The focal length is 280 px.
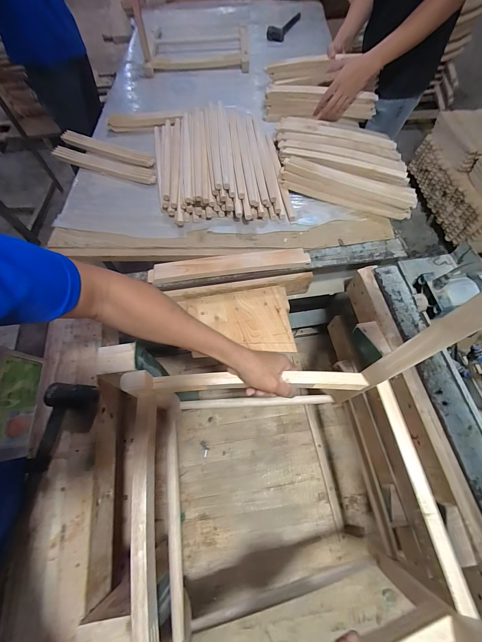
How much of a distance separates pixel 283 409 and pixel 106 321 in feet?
2.383

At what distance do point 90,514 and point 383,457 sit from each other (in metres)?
0.691

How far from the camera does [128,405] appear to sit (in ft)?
3.017

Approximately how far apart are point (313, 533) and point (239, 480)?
257mm

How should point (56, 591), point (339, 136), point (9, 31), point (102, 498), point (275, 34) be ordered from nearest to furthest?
point (56, 591), point (102, 498), point (339, 136), point (9, 31), point (275, 34)

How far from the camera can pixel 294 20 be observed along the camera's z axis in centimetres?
130.9

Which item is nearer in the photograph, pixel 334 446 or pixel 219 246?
pixel 219 246

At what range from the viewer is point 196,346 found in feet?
1.444

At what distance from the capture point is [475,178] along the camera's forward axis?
146.8 centimetres

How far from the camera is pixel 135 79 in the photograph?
1212 mm

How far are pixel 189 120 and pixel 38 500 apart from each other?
1.094 m

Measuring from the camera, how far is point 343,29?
3.126 feet

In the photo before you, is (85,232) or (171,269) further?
(85,232)

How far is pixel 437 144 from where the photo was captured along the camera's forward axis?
165.3 cm

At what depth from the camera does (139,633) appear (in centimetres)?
34.9

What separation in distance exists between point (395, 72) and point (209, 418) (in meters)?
1.361

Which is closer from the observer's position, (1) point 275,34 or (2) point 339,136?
(2) point 339,136

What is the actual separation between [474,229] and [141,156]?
1637 millimetres

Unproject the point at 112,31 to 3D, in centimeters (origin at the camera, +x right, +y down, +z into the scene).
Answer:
(-81.1, -183.8, 174.4)

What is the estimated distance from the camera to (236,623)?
73.0cm

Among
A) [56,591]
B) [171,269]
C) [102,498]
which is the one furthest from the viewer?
[171,269]

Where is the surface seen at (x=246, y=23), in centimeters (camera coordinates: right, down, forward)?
(2.8, -146.0, 135.2)

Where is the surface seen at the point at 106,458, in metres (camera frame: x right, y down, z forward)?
(-0.269, 0.276, 0.554)
